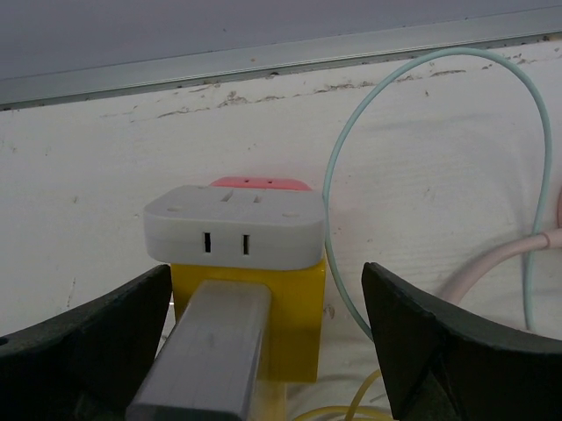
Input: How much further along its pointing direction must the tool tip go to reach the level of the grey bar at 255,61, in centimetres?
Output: About 16.7 centimetres
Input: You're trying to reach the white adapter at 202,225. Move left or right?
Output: Left
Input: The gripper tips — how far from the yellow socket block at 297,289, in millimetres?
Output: About 29 millimetres
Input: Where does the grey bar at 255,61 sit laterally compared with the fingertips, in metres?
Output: 0.014 metres left
